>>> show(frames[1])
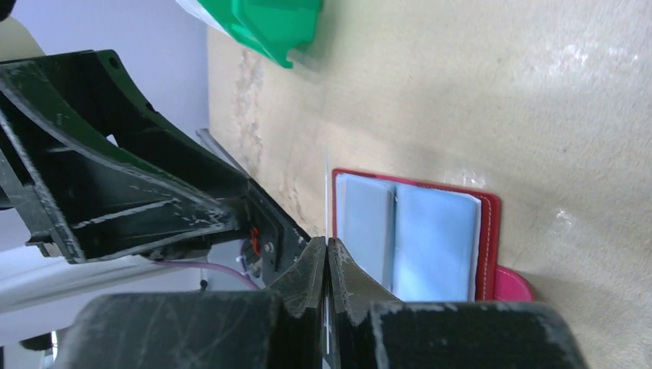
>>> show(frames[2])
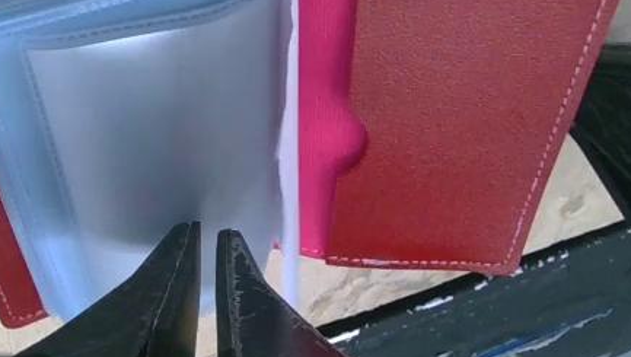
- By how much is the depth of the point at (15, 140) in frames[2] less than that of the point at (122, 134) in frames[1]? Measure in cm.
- 7.8 centimetres.
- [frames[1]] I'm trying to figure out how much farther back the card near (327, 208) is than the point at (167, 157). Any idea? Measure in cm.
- 11.6 centimetres.
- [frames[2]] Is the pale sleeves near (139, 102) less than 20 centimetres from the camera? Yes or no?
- Yes.
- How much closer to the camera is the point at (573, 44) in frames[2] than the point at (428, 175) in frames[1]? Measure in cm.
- 7.1 centimetres.
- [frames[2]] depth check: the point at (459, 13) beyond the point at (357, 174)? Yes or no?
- No.
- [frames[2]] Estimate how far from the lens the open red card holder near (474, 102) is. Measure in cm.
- 15.9 centimetres.
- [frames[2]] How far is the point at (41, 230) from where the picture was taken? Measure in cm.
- 14.7 centimetres.
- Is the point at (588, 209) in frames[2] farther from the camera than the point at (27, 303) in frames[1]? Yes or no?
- No.
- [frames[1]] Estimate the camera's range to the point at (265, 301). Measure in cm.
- 3.3 centimetres.
